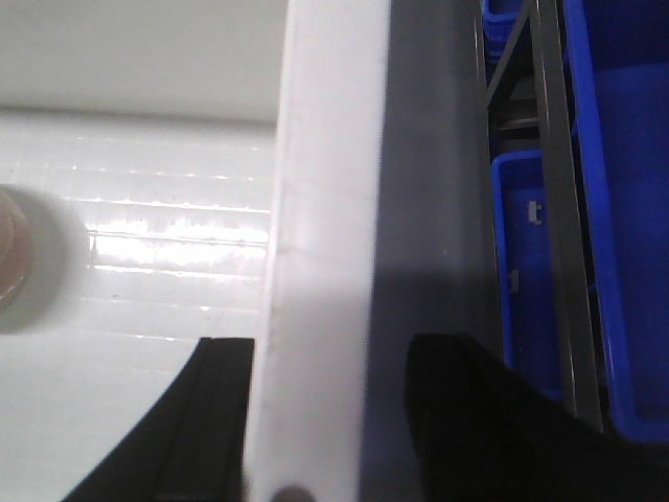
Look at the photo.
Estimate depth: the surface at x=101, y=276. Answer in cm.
Seen from the camera, the surface at x=101, y=276 lies at a depth of 30.5 centimetres.
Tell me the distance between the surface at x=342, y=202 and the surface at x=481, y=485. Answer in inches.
The distance separating the surface at x=342, y=202 and the surface at x=481, y=485 is roughly 1.9 inches.
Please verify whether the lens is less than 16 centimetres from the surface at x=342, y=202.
Yes.
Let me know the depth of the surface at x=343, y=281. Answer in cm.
From the lens, the surface at x=343, y=281 is about 9.0 centimetres away.
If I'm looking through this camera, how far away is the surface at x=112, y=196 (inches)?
The surface at x=112, y=196 has a depth from the camera of 12.3 inches.
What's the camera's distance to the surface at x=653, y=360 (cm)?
The camera is separated from the surface at x=653, y=360 by 55.4 centimetres.
